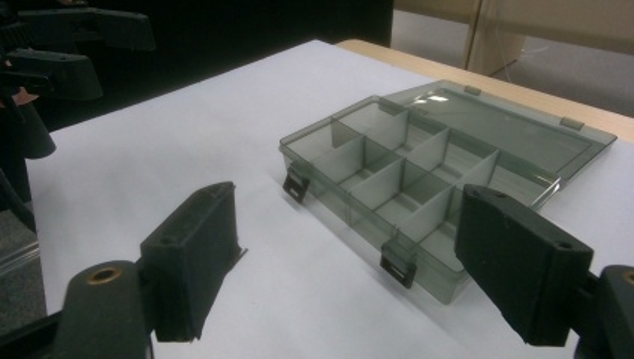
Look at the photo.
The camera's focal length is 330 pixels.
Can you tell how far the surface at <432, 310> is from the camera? 215 mm
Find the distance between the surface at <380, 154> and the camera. 297 mm
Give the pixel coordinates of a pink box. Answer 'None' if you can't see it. None
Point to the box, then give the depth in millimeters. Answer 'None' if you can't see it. <404, 180>, 286 mm
